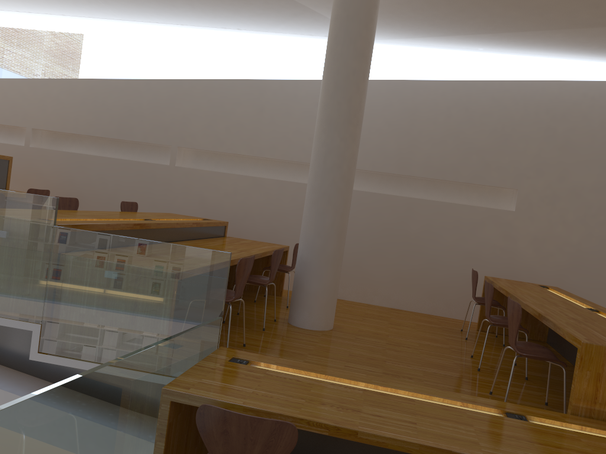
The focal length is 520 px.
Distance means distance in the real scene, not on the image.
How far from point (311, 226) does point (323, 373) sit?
6.86ft

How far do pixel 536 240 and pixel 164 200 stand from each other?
4.69m

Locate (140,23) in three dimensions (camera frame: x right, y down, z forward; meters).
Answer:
(-2.20, -2.76, 7.10)

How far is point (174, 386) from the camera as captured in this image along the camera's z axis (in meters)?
2.31

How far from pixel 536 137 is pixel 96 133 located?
5.66 m

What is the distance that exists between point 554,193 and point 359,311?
2.66m

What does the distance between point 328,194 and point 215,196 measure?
2.58 m

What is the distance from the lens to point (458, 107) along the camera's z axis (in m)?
6.29

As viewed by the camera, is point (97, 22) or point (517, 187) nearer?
point (517, 187)

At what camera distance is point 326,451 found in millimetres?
2883

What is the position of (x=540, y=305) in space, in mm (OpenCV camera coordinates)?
(1765, 584, 3908)

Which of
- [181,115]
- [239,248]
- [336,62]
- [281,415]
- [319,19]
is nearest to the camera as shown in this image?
[281,415]

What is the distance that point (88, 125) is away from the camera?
23.6 ft

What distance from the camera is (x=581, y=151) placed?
6048 mm

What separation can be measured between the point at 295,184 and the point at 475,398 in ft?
14.1

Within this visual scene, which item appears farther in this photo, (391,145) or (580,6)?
(391,145)

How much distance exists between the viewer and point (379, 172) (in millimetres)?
6521

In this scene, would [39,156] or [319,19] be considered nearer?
[319,19]

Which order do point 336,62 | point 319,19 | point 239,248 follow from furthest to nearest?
point 319,19 > point 239,248 > point 336,62

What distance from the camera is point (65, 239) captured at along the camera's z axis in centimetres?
312

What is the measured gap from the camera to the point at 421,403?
2538mm

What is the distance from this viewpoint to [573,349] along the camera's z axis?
191 inches

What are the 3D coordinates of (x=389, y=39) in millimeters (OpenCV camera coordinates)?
(1046, -2267, 6331)
